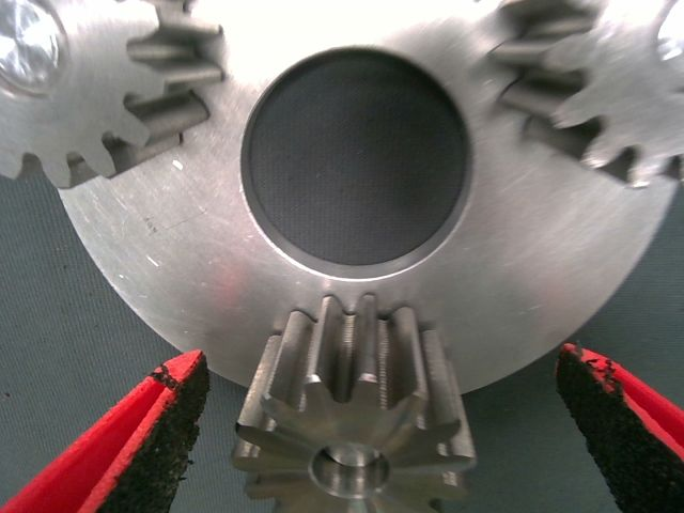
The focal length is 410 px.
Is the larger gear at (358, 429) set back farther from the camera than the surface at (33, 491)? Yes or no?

Yes.

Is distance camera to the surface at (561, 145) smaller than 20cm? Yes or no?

Yes.

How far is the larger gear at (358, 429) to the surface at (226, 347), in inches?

Around 1.8in, point to point.

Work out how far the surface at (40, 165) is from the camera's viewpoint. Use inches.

2.7in, roughly.

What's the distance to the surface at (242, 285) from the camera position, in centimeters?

About 10.1cm.

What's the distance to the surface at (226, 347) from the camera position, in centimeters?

It's 10.9cm away.

